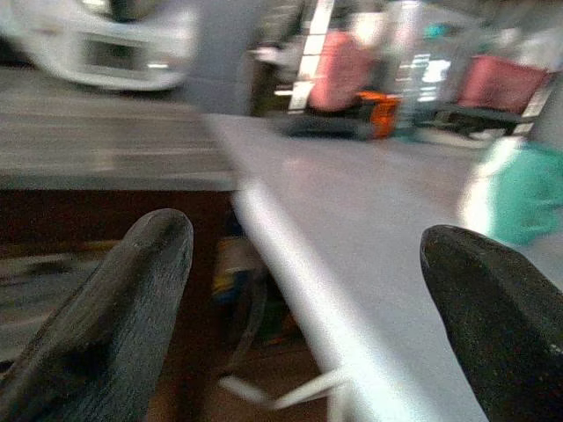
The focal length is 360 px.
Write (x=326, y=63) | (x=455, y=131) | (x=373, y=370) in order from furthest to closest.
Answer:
(x=455, y=131)
(x=326, y=63)
(x=373, y=370)

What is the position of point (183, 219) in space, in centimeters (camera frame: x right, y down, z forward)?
(-2.7, 0.2, 9.5)

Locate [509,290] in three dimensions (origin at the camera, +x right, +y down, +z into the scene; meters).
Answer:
(0.042, 0.015, 0.067)

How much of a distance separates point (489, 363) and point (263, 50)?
80.1 centimetres

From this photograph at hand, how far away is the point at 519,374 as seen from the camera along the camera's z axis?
0.06m

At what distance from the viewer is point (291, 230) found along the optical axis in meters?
0.31

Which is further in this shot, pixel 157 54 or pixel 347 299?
pixel 157 54

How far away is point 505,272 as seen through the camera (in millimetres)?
71

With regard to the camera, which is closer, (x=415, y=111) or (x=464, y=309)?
(x=464, y=309)

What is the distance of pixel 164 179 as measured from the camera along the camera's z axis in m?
0.36

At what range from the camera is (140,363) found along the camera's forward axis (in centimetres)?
6.7

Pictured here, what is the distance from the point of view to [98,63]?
63.2cm

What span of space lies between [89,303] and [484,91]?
1020 millimetres

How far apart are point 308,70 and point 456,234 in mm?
652

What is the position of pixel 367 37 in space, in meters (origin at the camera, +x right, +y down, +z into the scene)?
(0.193, -0.412, 0.847)

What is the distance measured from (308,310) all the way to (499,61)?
0.89 metres

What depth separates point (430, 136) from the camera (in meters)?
0.79

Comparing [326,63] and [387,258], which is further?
[326,63]

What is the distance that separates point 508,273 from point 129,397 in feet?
0.25

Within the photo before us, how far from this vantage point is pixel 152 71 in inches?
26.15

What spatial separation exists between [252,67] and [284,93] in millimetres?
165

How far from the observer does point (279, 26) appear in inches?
31.71

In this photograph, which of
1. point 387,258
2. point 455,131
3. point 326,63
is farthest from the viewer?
point 455,131
